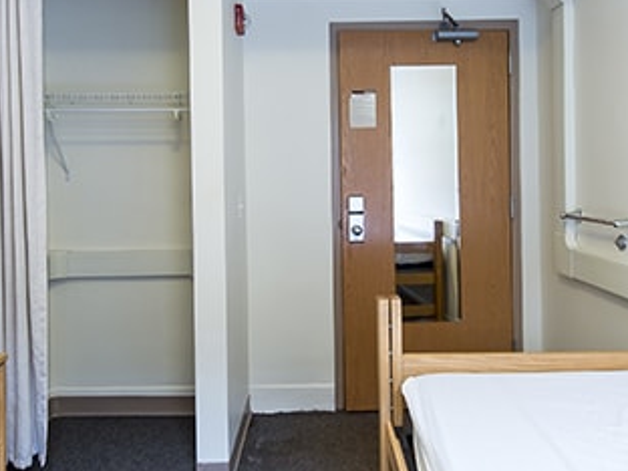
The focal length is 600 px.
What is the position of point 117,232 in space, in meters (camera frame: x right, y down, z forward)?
(-1.05, -0.03, 3.28)

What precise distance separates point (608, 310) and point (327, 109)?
1.67 metres

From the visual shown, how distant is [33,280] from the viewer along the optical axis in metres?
2.43

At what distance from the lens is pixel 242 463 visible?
275 centimetres

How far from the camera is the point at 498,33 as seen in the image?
3.21 meters

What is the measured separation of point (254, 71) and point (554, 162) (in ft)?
5.31

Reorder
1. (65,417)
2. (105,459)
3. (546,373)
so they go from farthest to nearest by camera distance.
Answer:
(65,417) > (105,459) > (546,373)

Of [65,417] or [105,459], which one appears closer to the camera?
[105,459]

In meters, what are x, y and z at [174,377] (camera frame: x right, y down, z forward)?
(-0.75, 0.75, 3.35)

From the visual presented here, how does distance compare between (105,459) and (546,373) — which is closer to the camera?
(546,373)

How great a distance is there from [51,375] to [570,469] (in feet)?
9.72

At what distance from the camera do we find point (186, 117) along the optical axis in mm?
3204

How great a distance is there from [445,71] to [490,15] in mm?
384

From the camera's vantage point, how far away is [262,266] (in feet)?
10.8

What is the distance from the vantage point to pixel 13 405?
8.08 ft

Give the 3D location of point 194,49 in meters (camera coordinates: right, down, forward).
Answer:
(-0.48, -0.75, 2.37)

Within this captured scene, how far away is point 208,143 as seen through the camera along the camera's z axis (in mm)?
2408

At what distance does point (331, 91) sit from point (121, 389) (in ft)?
6.46

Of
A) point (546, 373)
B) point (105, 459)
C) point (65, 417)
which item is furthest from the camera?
point (65, 417)

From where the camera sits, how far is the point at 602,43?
2395 mm

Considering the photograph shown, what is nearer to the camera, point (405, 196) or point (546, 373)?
point (546, 373)

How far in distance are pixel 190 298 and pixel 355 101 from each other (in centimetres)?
139

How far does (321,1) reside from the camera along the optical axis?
3154mm
